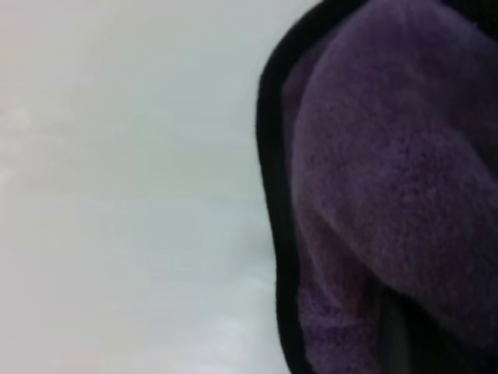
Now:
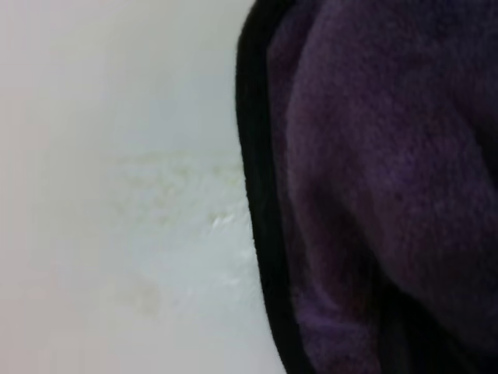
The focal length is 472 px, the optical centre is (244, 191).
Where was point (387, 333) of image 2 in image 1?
on the gripper
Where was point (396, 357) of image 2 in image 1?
on the gripper
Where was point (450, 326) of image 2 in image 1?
on the gripper
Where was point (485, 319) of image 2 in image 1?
on the gripper
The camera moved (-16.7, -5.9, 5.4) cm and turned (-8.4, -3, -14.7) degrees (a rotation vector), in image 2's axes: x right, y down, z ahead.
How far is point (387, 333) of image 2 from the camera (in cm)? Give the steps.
Same point in image 1: it moves with the camera, so can't triangulate
Depth by eye ≈ 10.8 cm
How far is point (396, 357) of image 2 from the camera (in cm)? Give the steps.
Same point in image 1: it moves with the camera, so can't triangulate
Depth by eye ≈ 9.3 cm
